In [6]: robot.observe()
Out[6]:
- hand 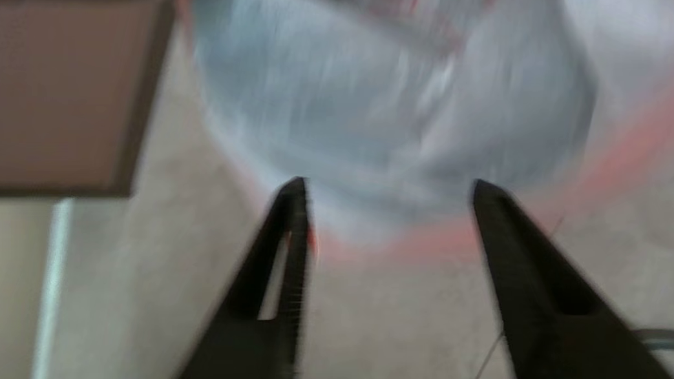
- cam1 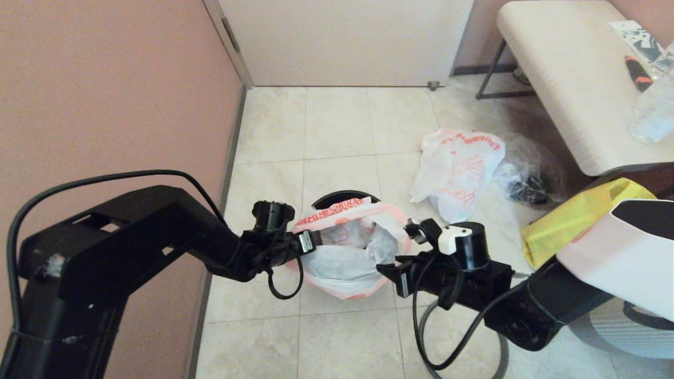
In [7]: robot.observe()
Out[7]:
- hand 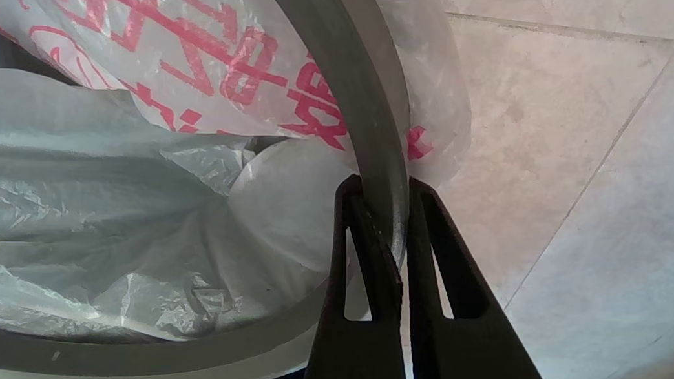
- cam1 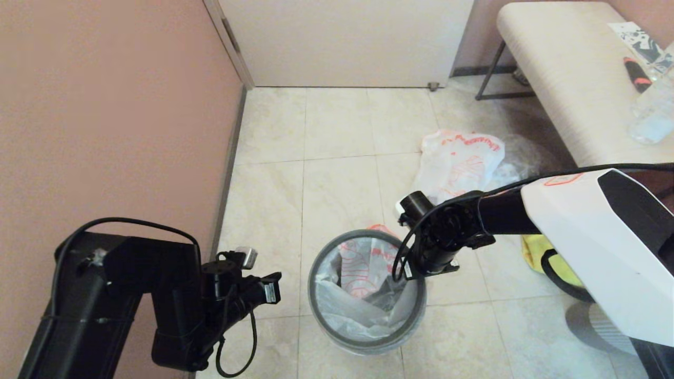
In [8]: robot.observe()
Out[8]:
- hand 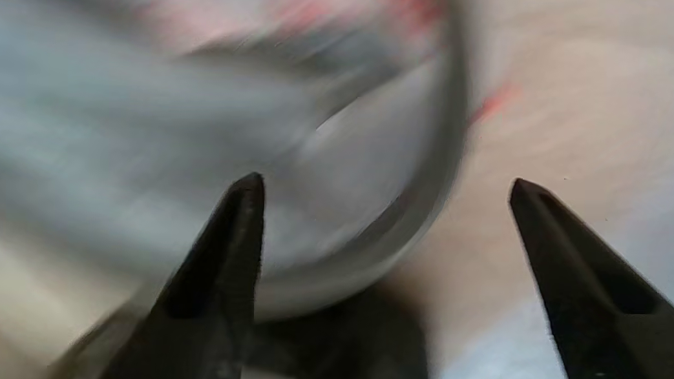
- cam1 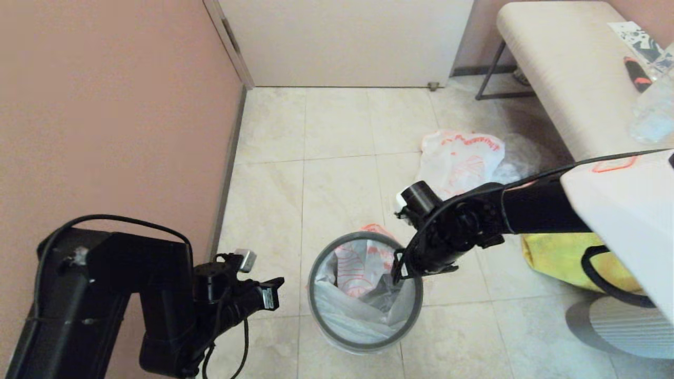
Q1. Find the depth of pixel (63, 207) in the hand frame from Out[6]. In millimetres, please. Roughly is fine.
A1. It's 811 mm away.

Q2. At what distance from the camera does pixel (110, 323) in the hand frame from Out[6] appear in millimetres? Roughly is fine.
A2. Looks like 758 mm.

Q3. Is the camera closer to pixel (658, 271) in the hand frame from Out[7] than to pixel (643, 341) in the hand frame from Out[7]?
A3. Yes.

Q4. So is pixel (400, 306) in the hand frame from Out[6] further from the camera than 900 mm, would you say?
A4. No.

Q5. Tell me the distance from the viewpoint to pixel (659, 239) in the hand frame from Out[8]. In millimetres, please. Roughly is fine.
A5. The depth is 500 mm.

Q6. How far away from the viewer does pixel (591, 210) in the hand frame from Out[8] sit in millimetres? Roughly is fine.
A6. Approximately 495 mm.

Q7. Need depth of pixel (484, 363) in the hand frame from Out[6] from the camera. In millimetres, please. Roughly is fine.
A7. Roughly 423 mm from the viewpoint.

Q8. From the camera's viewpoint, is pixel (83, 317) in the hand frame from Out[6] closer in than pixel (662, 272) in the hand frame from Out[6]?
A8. No.

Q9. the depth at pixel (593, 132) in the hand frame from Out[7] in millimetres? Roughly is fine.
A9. The camera is 411 mm from pixel (593, 132) in the hand frame from Out[7].

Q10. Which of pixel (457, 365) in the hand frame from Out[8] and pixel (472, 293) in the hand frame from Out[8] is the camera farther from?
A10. The more distant is pixel (457, 365) in the hand frame from Out[8].

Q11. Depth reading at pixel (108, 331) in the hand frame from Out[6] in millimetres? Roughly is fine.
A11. I'd estimate 757 mm.

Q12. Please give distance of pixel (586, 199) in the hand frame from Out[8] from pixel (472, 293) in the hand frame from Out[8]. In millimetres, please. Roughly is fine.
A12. ~229 mm

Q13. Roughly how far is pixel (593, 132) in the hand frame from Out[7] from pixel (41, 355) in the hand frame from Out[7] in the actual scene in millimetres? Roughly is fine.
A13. My estimate is 473 mm.

